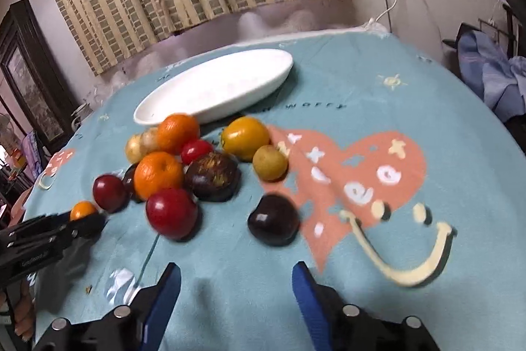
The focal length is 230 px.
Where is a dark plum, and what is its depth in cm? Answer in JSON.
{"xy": [272, 219], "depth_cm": 13.1}
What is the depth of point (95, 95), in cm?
100.8
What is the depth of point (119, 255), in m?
0.176
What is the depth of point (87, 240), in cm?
20.7
